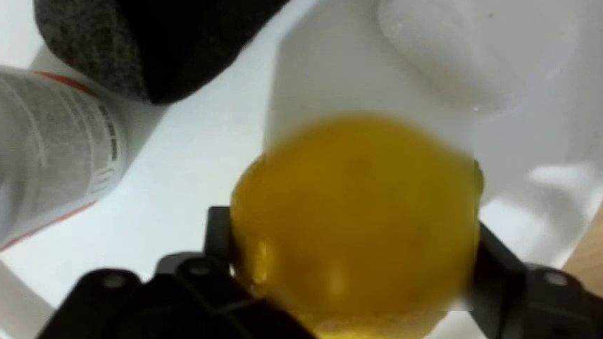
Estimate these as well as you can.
So how far away from us is the white plate at pixel [203, 153] in this picture?
Answer: The white plate at pixel [203, 153] has a depth from the camera of 19.2 centimeters.
Need depth of the lemon at pixel [358, 201] from the camera.
Answer: The depth at the lemon at pixel [358, 201] is 13.5 centimeters.
Between the lemon at pixel [358, 201] and the white plate at pixel [203, 153], how far is it?
Answer: Going straight from the white plate at pixel [203, 153] to the lemon at pixel [358, 201] covers 7.8 centimeters.
Range to the white bottle at pixel [41, 146]?
Answer: From the look of it, the white bottle at pixel [41, 146] is 11.9 centimeters from the camera.
Estimate the distance between the camera and point [533, 57].
Answer: The depth of point [533, 57] is 17.5 centimeters.
